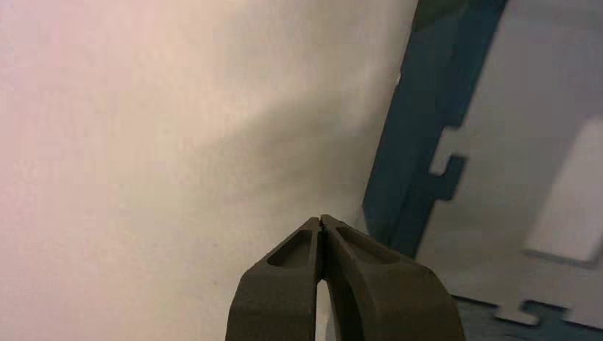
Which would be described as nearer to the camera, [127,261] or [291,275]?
[291,275]

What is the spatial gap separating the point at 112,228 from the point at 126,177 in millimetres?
45

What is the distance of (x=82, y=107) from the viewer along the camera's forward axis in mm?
207

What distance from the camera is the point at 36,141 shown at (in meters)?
0.217

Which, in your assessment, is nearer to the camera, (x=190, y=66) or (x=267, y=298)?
(x=267, y=298)

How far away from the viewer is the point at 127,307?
255mm

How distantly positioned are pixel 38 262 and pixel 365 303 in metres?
0.288

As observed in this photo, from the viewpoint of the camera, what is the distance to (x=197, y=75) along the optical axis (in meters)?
0.194

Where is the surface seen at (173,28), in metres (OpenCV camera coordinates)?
(-0.076, -0.084, 0.187)

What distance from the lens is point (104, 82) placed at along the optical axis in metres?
0.201

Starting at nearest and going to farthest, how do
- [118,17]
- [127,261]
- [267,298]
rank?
[267,298] < [118,17] < [127,261]

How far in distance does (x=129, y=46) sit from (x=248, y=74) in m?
0.075

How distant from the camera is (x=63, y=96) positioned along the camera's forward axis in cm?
20.6

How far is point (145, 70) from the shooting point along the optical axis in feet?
0.643

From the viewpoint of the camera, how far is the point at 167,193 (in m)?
0.220

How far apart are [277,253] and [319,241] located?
22 millimetres

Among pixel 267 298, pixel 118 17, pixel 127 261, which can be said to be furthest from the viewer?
pixel 127 261

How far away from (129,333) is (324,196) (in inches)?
8.23

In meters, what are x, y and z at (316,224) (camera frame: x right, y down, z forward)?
(0.006, 0.022, 0.126)

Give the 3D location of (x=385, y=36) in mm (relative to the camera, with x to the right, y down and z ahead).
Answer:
(47, -75, 179)

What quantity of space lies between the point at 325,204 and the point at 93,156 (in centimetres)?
16.3

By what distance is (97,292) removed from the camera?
0.831 ft

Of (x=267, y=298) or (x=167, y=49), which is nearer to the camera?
(x=267, y=298)
